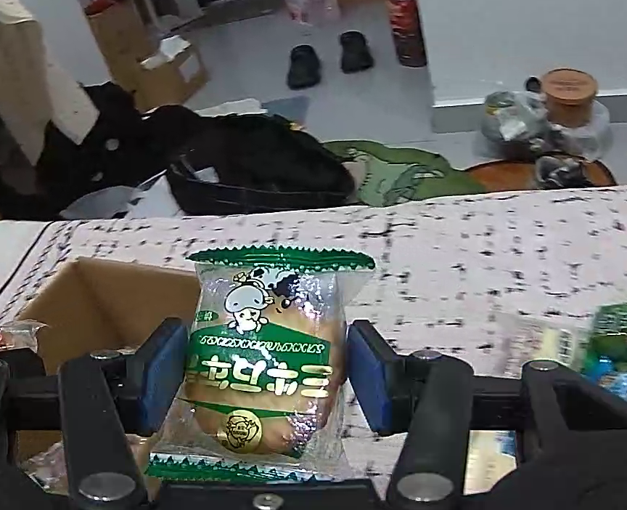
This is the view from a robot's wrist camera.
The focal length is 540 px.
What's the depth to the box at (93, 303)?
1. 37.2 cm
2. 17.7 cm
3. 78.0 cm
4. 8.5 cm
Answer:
1. 37.2 cm
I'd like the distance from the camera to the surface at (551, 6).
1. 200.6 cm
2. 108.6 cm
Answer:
2. 108.6 cm
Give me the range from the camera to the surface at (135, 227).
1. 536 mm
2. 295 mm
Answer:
1. 536 mm
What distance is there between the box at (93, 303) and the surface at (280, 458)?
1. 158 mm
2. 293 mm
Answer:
2. 293 mm
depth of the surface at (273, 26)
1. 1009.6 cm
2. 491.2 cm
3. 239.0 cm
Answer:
3. 239.0 cm
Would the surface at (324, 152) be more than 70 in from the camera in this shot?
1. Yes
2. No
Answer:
2. No
